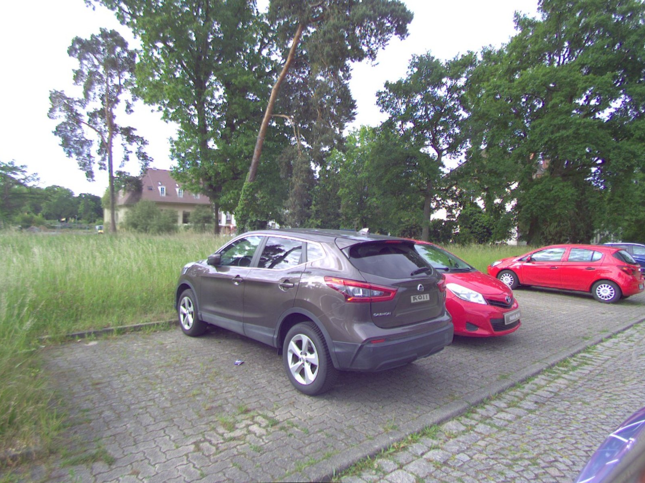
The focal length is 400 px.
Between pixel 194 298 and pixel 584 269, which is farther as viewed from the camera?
pixel 584 269

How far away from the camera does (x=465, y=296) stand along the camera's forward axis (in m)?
5.93

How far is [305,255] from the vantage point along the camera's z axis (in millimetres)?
4153

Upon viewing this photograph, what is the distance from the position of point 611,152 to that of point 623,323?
37226 millimetres

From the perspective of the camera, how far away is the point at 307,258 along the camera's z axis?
13.7 feet

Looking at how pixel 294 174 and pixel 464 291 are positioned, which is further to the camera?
pixel 294 174

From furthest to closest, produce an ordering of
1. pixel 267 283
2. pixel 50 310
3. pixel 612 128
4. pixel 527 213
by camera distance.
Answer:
pixel 612 128, pixel 527 213, pixel 50 310, pixel 267 283

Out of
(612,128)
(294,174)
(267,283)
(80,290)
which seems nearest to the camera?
(267,283)

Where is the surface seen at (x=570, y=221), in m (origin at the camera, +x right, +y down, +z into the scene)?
(32.35, -2.48, 54.25)

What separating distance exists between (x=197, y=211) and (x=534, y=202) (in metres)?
29.9

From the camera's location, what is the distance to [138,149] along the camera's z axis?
41454 mm

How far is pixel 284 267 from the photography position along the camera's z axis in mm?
4281

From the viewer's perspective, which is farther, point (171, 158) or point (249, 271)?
point (171, 158)

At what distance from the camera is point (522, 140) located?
1759 inches

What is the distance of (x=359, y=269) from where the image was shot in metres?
3.75

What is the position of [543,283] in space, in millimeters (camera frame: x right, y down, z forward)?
(6464, 1185, 12138)

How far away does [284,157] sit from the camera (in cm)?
2801

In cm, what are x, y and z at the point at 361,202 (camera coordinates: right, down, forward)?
(563, -550, 5872)

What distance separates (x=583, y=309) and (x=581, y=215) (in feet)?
173

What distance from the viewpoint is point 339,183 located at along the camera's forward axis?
190 feet

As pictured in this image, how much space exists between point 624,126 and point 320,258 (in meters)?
49.1

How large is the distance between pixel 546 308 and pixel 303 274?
7.54 meters

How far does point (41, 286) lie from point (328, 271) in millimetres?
4781
